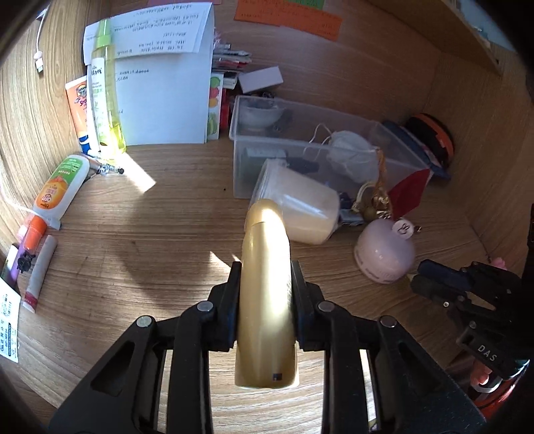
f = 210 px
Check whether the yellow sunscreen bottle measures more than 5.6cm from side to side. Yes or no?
no
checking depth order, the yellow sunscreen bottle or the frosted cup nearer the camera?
the yellow sunscreen bottle
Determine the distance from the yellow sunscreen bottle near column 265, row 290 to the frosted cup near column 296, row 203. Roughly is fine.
8cm
